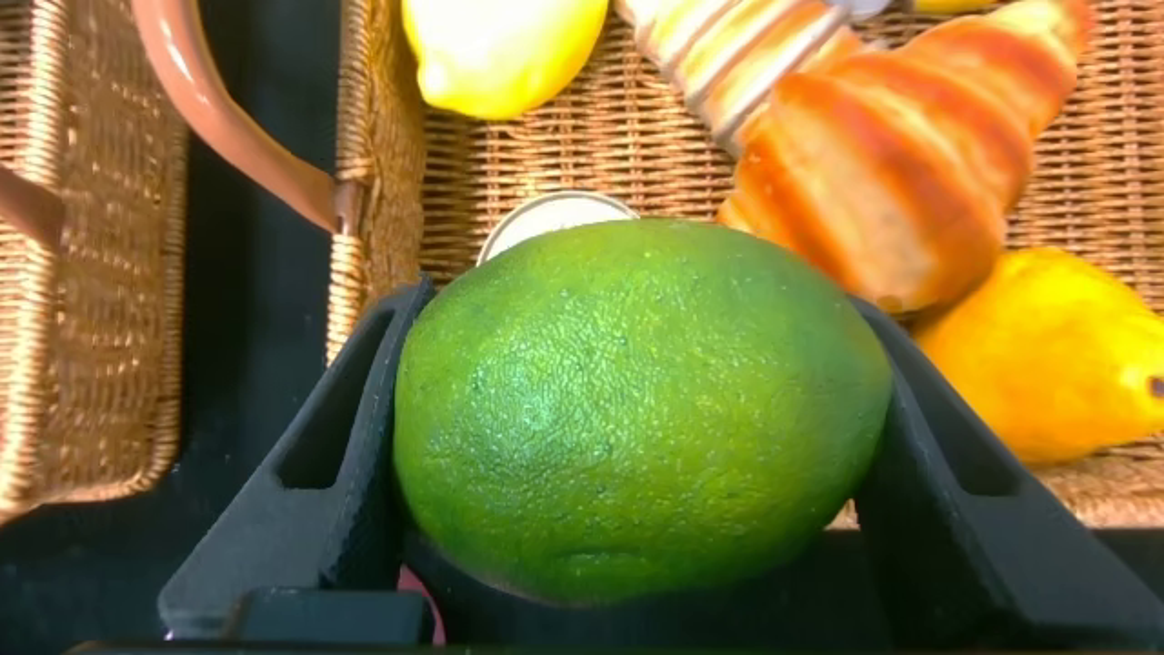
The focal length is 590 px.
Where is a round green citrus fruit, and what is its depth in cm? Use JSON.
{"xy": [635, 410], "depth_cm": 7.4}
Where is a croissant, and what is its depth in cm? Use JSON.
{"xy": [910, 148], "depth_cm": 15.8}
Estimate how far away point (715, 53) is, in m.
0.209
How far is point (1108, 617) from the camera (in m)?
0.064
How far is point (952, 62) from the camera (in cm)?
16.3
